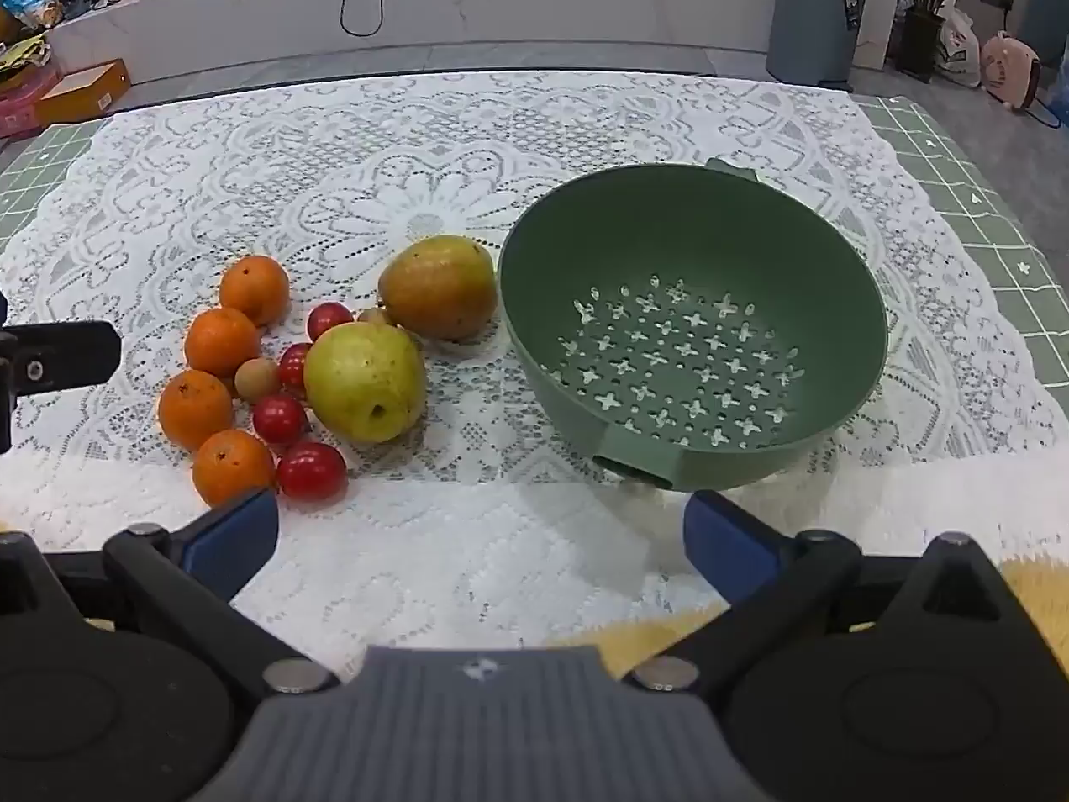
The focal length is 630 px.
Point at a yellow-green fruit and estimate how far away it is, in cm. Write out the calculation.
Position in the image: (364, 371)
Edge pixels: (304, 382), (425, 382)
Span in the image = 425 - 304 = 121 px
True span ~ 6.2 cm
Distance from the camera = focal length * true span / span in the image = 630 * 6.2 / 121 = 32.3 cm
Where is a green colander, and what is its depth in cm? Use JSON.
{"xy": [695, 326], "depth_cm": 37.5}
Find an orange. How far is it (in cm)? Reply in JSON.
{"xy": [233, 462], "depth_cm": 29.2}
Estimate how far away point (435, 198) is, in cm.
48.1
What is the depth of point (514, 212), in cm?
46.3
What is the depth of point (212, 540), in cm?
10.1
